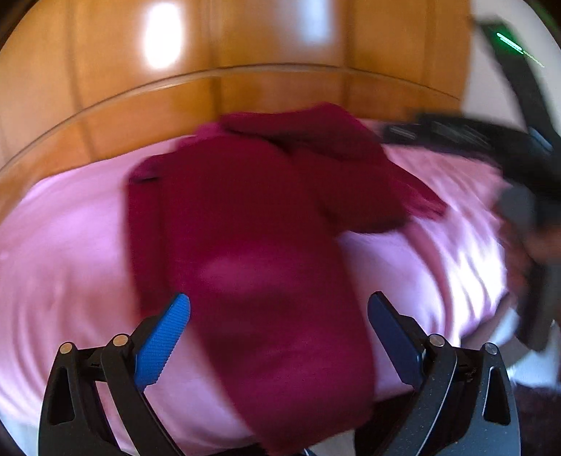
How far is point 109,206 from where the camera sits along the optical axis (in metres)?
0.25

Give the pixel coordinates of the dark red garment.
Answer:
[250, 223]

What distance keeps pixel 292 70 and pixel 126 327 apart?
2.029ft

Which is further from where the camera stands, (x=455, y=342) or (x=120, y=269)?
(x=120, y=269)

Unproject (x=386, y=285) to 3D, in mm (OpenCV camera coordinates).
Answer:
(88, 47, 167)

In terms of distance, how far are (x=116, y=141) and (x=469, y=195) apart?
0.76 m

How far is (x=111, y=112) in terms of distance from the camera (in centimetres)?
38.6

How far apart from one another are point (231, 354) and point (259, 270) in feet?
0.19

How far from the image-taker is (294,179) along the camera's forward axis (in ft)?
0.67

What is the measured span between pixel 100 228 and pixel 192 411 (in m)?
0.24

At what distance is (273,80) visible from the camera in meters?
0.49

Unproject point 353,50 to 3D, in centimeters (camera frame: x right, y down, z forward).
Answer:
(21.0, -51.2, 46.7)

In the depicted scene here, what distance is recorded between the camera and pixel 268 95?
509 mm

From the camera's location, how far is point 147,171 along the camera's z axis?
0.928 ft

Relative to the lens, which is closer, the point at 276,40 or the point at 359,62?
the point at 276,40

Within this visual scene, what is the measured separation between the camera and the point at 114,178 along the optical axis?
317mm

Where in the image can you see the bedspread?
(62,245)

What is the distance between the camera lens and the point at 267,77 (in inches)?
18.80

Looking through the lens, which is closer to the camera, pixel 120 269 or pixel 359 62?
pixel 120 269
